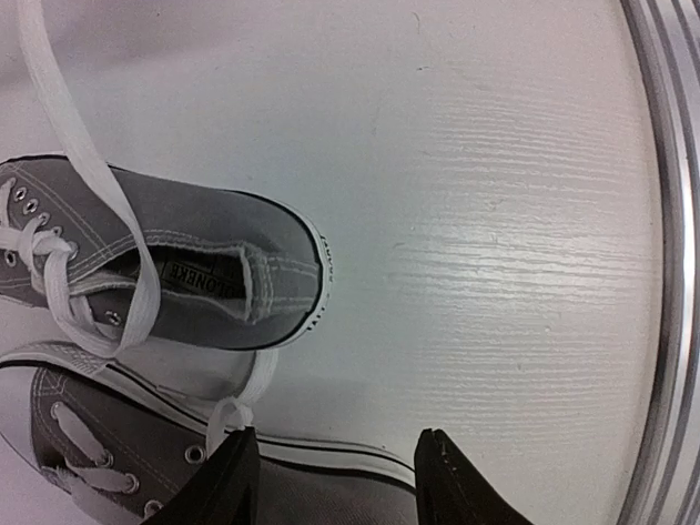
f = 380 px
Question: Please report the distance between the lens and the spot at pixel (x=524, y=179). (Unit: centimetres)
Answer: About 17.0 centimetres

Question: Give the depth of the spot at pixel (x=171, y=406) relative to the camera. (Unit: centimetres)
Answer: About 16.4 centimetres

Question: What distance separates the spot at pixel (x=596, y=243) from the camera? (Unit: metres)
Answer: About 0.166 metres

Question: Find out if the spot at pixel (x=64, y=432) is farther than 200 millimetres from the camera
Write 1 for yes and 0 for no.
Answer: 0

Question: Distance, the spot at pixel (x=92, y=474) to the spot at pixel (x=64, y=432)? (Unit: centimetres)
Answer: About 2.3 centimetres

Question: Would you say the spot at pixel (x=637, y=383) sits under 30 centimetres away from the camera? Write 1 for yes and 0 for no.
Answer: 1

